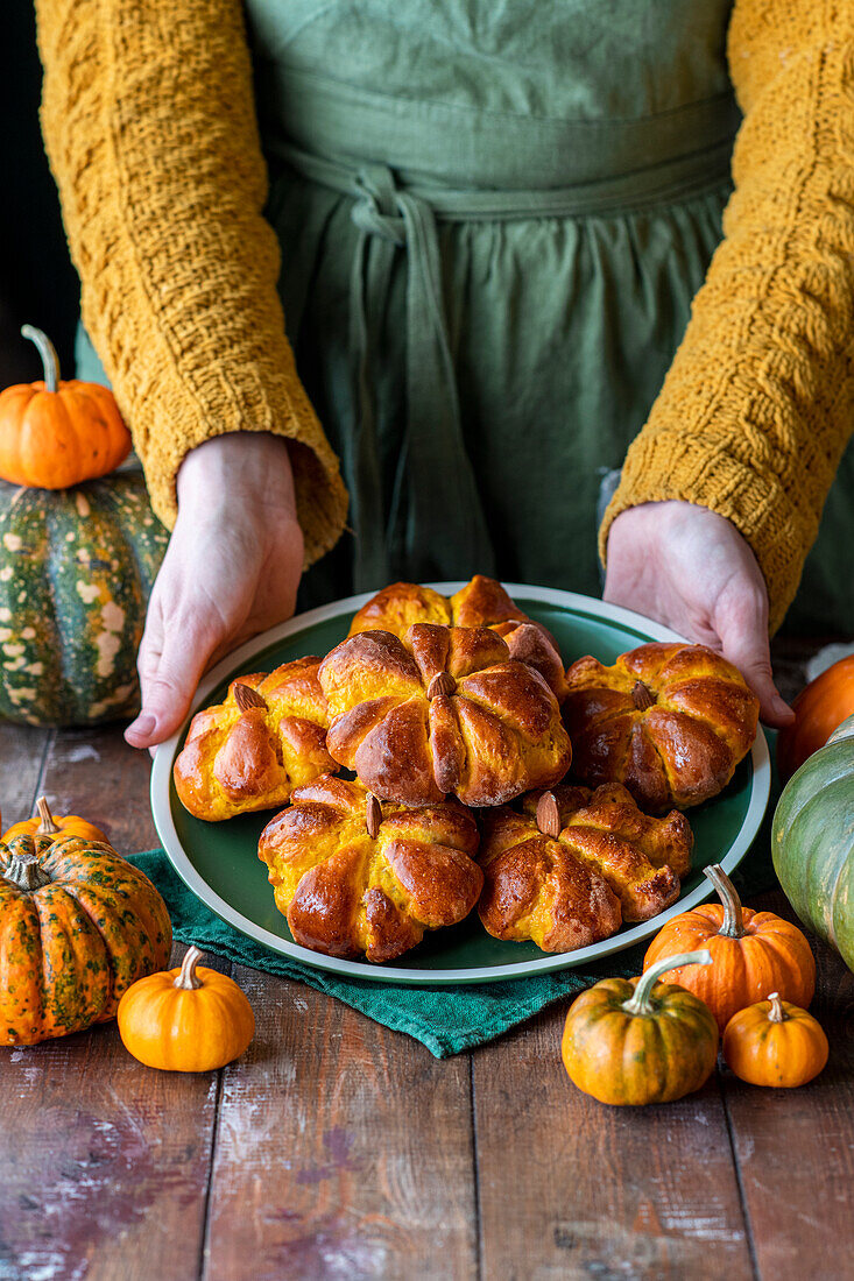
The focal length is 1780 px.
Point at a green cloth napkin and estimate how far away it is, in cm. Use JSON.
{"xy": [424, 1004], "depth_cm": 82.4}
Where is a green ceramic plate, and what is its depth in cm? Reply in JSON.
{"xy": [470, 942], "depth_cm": 83.4}
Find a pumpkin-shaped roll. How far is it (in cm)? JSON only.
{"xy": [443, 716], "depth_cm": 82.1}
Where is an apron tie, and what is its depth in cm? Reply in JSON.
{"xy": [430, 396], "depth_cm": 120.7}
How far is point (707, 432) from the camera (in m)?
1.05
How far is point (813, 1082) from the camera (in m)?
0.78
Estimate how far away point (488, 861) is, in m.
0.84
